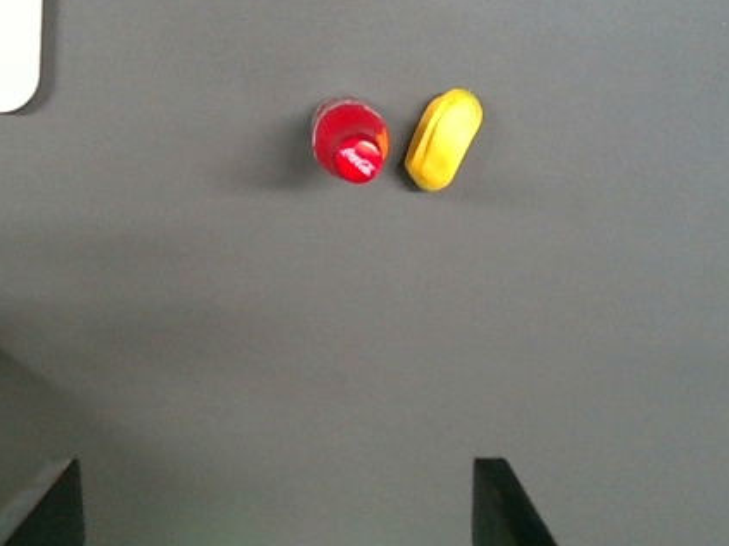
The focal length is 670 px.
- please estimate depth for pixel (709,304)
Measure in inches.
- 24.6 in
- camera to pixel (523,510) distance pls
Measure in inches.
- 4.6 in
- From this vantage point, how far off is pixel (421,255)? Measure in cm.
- 58.5 cm
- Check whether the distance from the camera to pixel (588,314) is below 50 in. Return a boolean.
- true
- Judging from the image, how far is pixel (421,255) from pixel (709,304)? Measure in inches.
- 10.5 in
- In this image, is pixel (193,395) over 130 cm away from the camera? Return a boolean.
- false
